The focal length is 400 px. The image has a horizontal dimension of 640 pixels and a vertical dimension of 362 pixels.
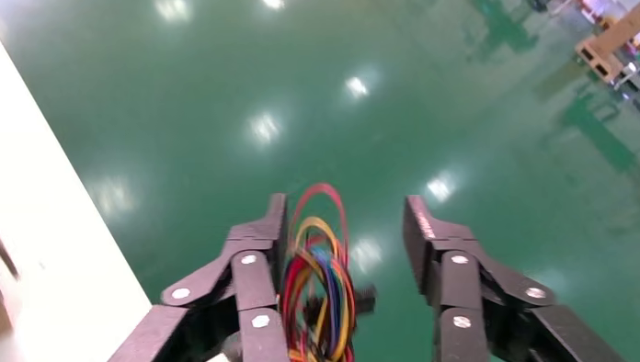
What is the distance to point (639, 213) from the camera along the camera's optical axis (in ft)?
9.757

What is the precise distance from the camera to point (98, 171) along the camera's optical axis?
3.969ft

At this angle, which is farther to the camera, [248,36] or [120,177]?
[248,36]

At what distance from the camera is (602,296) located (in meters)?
2.152

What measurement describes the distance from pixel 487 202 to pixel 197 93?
151.0 centimetres

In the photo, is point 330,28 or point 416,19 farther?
point 416,19

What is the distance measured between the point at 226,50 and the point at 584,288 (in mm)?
2176

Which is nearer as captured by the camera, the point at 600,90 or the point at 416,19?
the point at 416,19

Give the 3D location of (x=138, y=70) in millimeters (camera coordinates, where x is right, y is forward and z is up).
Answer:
(-659, 1468, 401)

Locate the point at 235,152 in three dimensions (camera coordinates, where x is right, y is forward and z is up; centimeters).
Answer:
(-30.9, 148.1, 10.2)

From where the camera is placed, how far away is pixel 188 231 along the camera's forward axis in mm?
1240

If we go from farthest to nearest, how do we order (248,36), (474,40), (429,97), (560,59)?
(560,59) → (474,40) → (429,97) → (248,36)

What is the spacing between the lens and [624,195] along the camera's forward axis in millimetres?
3019

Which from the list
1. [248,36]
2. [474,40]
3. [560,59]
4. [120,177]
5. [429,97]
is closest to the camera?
[120,177]

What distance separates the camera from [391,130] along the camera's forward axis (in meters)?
2.005

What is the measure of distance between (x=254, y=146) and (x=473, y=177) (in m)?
1.222

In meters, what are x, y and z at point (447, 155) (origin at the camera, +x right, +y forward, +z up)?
(0.670, 2.119, 0.132)

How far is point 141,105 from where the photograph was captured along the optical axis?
1.398 meters

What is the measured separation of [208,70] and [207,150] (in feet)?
1.308

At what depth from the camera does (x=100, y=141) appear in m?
1.261

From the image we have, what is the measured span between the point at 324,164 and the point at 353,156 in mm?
175

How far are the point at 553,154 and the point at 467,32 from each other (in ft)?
3.723

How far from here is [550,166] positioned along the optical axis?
2.651m
